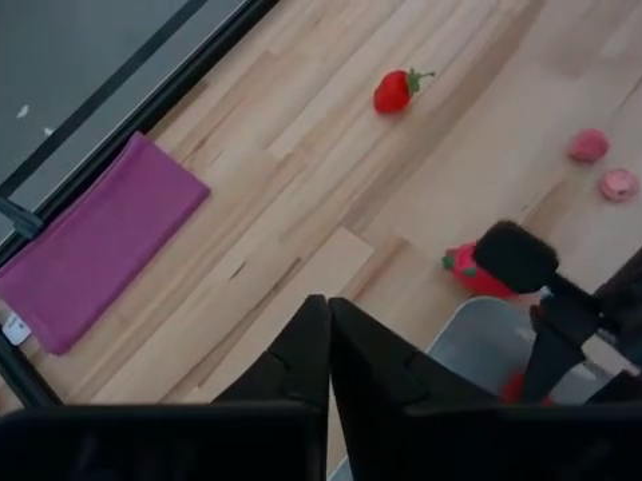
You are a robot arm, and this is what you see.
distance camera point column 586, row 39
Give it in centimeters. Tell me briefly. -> It's roughly 47.8cm from the lens.
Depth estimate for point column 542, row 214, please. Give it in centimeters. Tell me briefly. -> Its depth is about 41.9cm.
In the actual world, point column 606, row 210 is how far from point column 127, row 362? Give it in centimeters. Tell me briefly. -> ~47.0cm
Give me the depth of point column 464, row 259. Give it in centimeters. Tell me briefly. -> 37.4cm.
